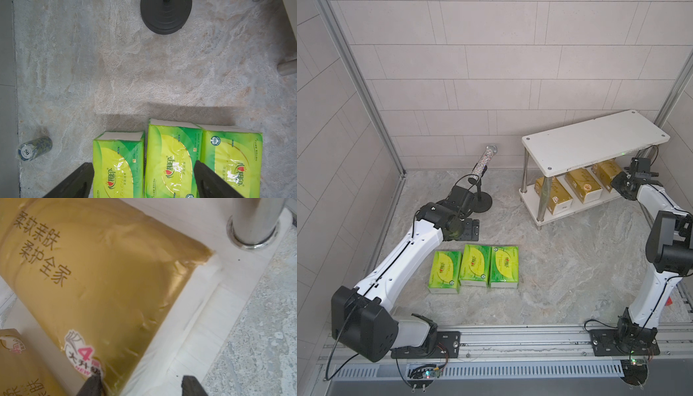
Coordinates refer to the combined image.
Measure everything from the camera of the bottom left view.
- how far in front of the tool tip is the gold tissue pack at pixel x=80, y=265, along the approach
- 25 mm from the fingertips.
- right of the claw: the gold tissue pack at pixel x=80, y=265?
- no
